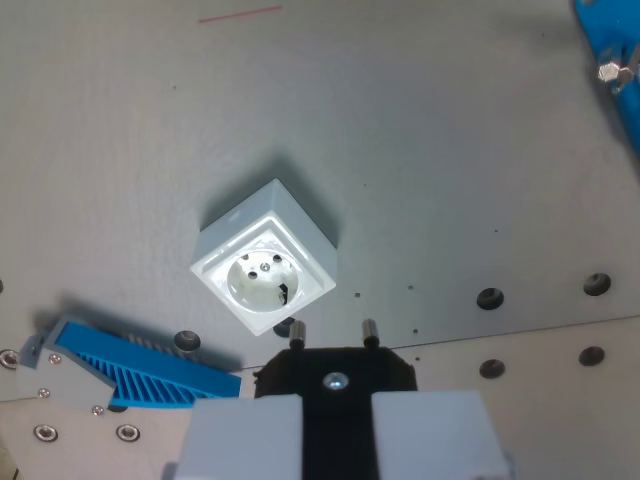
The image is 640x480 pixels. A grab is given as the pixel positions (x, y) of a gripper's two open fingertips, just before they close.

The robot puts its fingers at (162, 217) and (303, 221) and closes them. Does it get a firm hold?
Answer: No

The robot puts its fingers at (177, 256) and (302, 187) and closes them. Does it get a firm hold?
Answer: Yes

